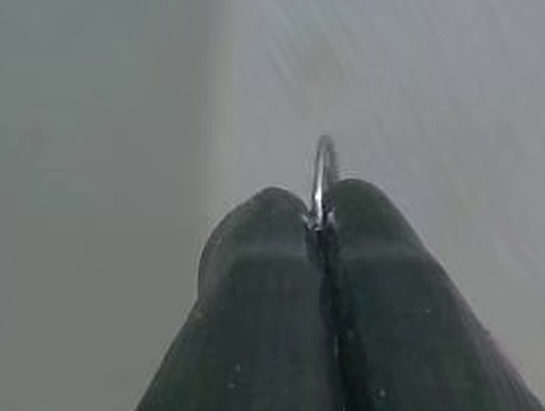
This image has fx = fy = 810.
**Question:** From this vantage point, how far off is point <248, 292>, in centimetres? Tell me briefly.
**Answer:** The camera sees point <248, 292> at a depth of 7.2 centimetres.

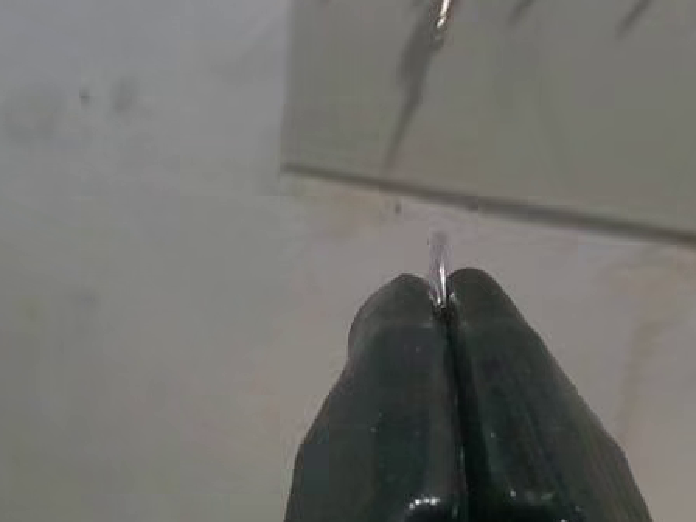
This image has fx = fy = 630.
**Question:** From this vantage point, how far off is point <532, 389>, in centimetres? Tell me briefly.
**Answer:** The camera sees point <532, 389> at a depth of 6.7 centimetres.

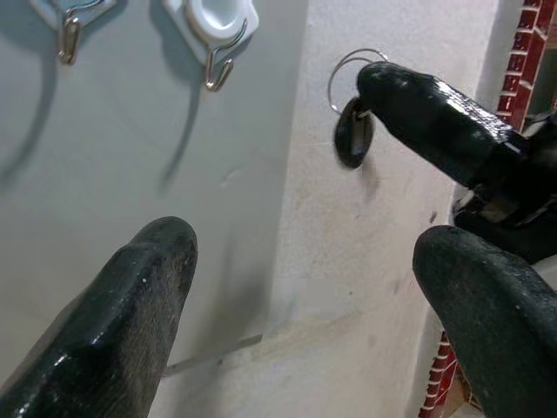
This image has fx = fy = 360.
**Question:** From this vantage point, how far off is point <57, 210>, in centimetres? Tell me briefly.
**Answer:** The camera sees point <57, 210> at a depth of 15.0 centimetres.

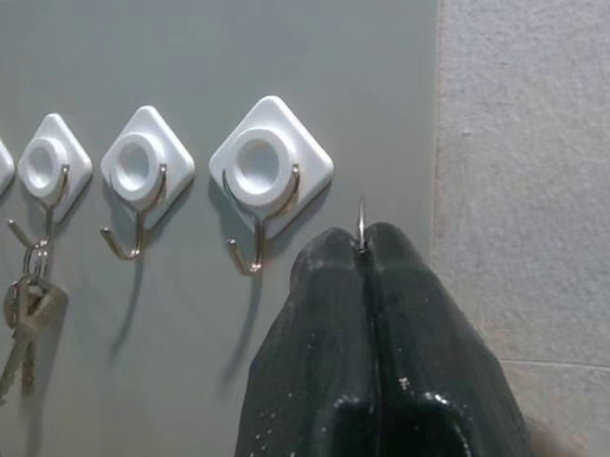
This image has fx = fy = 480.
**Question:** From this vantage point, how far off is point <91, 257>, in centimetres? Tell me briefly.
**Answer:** The camera sees point <91, 257> at a depth of 22.5 centimetres.

